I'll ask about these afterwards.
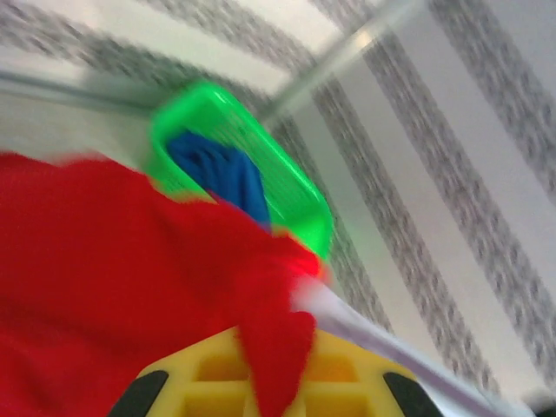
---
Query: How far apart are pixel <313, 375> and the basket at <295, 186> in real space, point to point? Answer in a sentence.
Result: Measured point to point, pixel <313, 375> and the basket at <295, 186> are 65.6 centimetres apart.
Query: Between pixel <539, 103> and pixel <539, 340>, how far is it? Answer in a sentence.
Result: The 3D distance between pixel <539, 340> and pixel <539, 103> comes to 37.0 centimetres.
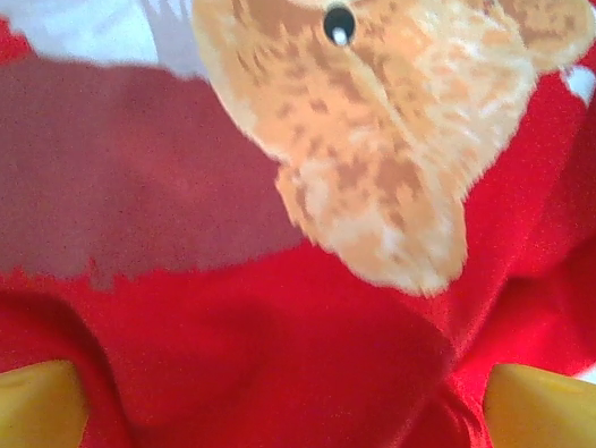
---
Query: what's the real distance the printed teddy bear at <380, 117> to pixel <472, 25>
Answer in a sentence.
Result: The distance separating the printed teddy bear at <380, 117> and pixel <472, 25> is roughly 5.3 centimetres.
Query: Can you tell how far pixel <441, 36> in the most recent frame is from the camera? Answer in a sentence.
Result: The scene depth at pixel <441, 36> in the most recent frame is 13.0 centimetres.
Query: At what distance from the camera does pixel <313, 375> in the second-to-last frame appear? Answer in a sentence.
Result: From where the picture was taken, pixel <313, 375> in the second-to-last frame is about 7.3 centimetres away.
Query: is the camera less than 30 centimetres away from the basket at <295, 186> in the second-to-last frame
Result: no
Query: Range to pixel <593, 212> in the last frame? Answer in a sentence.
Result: Relative to the camera, pixel <593, 212> in the last frame sits at a depth of 14.5 centimetres.
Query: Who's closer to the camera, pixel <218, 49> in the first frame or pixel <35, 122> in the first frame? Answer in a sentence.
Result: Of pixel <218, 49> in the first frame and pixel <35, 122> in the first frame, the lower depth value goes to pixel <35, 122> in the first frame.
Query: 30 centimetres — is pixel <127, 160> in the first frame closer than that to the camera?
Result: no
